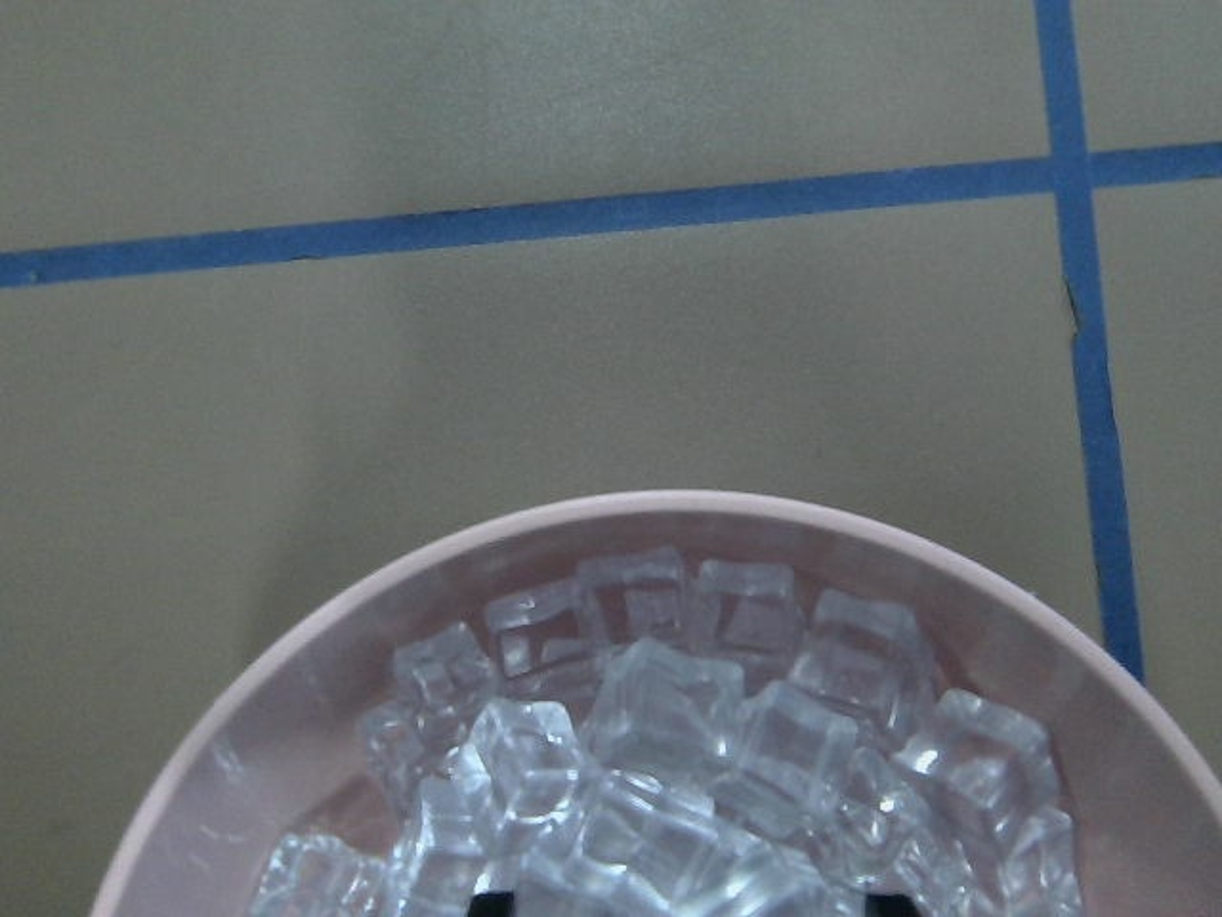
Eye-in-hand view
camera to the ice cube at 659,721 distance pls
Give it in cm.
roughly 18.3 centimetres
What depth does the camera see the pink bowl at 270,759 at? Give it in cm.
roughly 17.0 centimetres
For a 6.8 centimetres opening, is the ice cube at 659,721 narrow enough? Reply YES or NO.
YES
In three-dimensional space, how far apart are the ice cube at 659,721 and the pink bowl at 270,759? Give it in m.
roughly 0.077 metres
